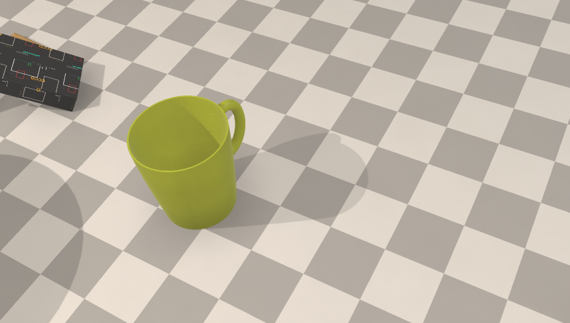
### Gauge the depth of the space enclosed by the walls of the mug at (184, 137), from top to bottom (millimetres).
roughly 92 mm

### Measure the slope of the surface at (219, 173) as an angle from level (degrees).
roughly 86°

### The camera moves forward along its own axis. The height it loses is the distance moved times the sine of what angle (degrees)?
roughly 50°

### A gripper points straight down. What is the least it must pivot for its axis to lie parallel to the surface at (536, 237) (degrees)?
roughly 90°

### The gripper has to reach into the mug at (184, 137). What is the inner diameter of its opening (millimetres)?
roughly 82 mm

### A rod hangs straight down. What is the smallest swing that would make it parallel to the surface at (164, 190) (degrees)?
roughly 4°

